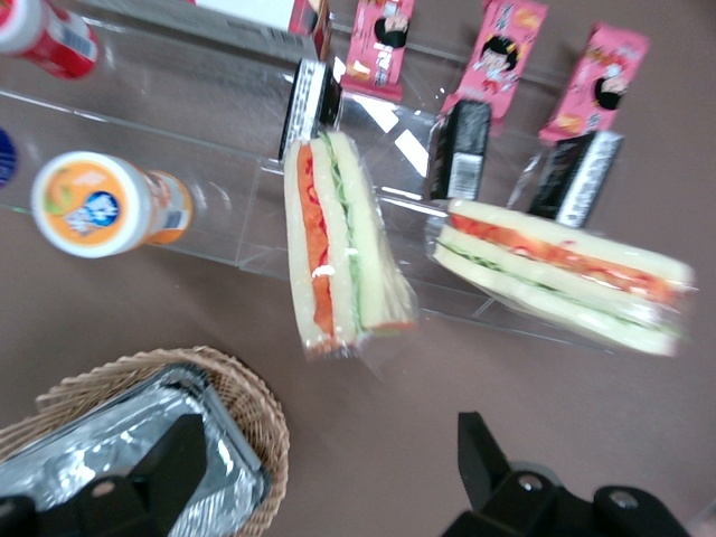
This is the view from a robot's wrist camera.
* **forward gripper travel left to the sandwich at (605, 290):** 3.0 inches
* **forward gripper travel left to the foil container at (110, 439):** 9.4 inches
* **Wrist-cam up/down from the tool axis toward the sandwich at (605, 290):** Up
* **fingertip line-up move for the foil container at (110, 439):** 9.3 inches to the left, then 5.6 inches down
